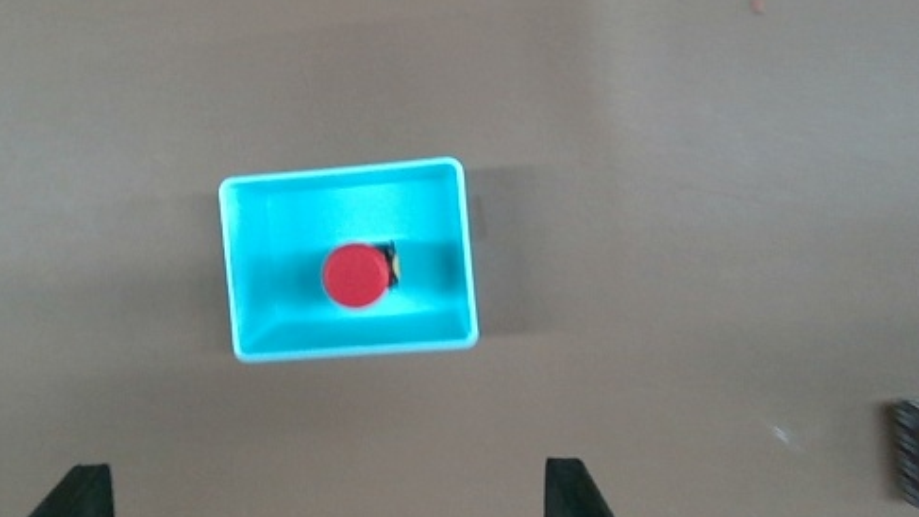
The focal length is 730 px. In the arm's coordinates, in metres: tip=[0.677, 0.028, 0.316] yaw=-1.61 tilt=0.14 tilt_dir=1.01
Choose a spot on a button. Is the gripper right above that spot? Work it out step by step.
Button: at (357, 278)
Spot straight below the gripper: (424, 286)
Error right in the picture ≈ -0.033 m
Error up in the picture ≈ 0.015 m
Picture right, in the arm's axes = (cos(yaw), sin(yaw)) = (cos(-1.61), sin(-1.61)) = (-0.039, -0.999)
Picture up, in the arm's axes = (-sin(yaw), cos(yaw)) = (0.999, -0.039)
Move = error right × picture right + error up × picture up = -0.033 × (-0.039, -0.999) + 0.015 × (0.999, -0.039) = (0.016, 0.032) m
New position = tip + move = (0.677, 0.028) + (0.016, 0.032) = (0.693, 0.060) m
Distance to move = √(0.016² + 0.032²) = 0.036 m
Lined up (within 0.02 m)? 0.036 ≥ 0.02, so no
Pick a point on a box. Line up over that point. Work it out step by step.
Box: at (251, 280)
Spot straight below the gripper: (424, 286)
Error right in the picture ≈ -0.105 m
Error up in the picture ≈ 0.009 m
Picture right, in the arm's axes = (cos(yaw), sin(yaw)) = (cos(-1.61), sin(-1.61)) = (-0.039, -0.999)
Picture up, in the arm's axes = (-sin(yaw), cos(yaw)) = (0.999, -0.039)
Move = error right × picture right + error up × picture up = -0.105 × (-0.039, -0.999) + 0.009 × (0.999, -0.039) = (0.013, 0.105) m
New position = tip + move = (0.677, 0.028) + (0.013, 0.105) = (0.690, 0.133) m
Distance to move = √(0.013² + 0.105²) = 0.106 m
Lined up before moving (within 0.02 m)? 0.106 ≥ 0.02, so no
